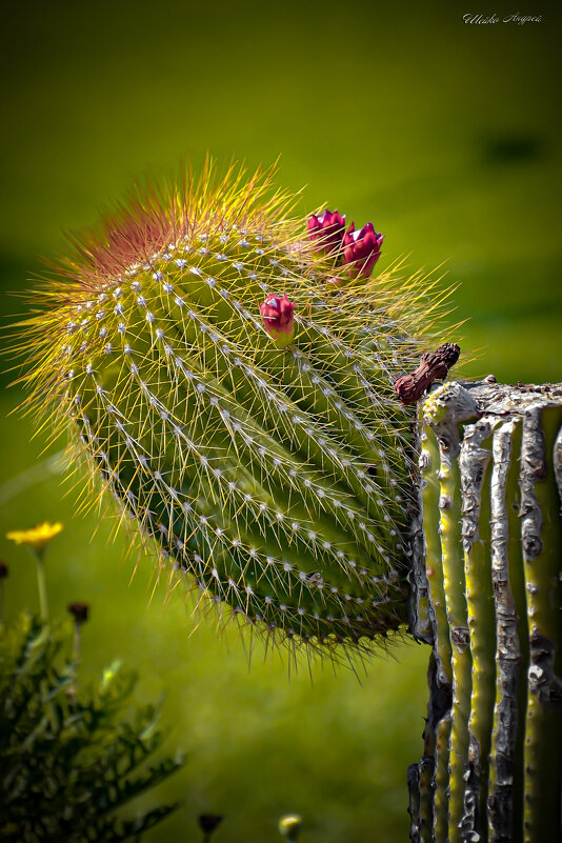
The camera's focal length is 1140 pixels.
which farther the flower stem near [42, 589] vs the dried brown bud near [426, 373]:
The flower stem
object length the dried brown bud near [426, 373]:
4.6 centimetres
